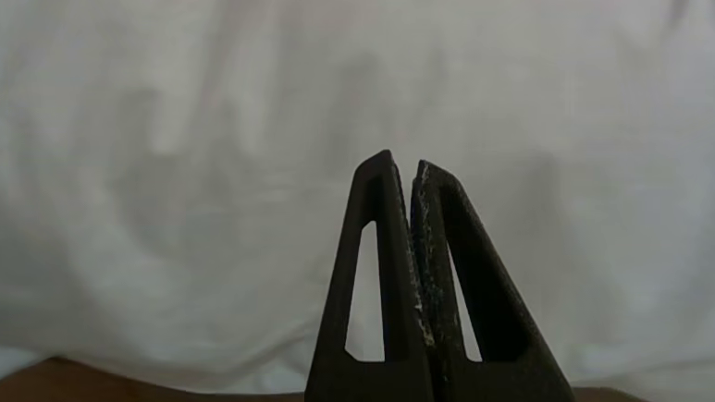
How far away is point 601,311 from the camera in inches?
12.62

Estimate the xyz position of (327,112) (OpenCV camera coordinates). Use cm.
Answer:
(-1.5, -4.7, 31.8)

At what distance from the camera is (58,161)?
341 mm

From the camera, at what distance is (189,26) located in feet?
1.136

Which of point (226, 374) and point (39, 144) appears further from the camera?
point (226, 374)

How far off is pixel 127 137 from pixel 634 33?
277 millimetres

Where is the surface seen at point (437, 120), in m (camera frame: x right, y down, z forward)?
(0.041, -0.040, 0.301)

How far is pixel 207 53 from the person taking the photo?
1.112ft

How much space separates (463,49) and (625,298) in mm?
158

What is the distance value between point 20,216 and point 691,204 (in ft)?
1.215

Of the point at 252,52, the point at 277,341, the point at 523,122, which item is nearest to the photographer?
the point at 523,122

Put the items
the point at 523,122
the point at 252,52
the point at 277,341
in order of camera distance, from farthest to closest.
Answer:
the point at 277,341
the point at 252,52
the point at 523,122

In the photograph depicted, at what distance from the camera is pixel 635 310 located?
0.317 m

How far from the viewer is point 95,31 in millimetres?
345

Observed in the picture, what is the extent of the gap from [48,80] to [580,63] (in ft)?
0.953

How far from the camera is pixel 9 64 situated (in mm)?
345

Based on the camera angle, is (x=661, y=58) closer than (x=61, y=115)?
Yes

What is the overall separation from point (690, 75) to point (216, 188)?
0.844ft

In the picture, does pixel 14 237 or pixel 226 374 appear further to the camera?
pixel 226 374

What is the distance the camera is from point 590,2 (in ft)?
1.024

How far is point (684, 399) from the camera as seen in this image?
0.359 meters

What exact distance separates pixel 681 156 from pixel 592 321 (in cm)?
9.8

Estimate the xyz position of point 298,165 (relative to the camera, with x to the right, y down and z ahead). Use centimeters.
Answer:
(-3.2, -1.9, 32.6)
